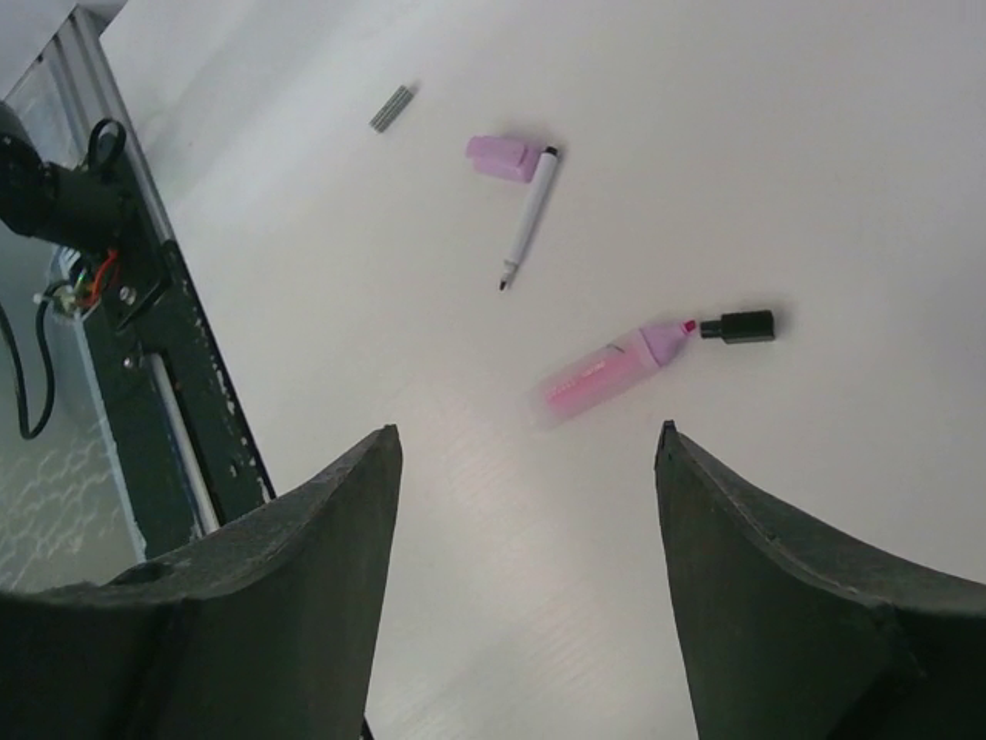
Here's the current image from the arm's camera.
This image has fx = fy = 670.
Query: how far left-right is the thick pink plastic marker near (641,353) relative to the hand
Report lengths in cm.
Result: 5.5 centimeters right
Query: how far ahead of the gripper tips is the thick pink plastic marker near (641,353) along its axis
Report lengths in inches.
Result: 5.3 inches
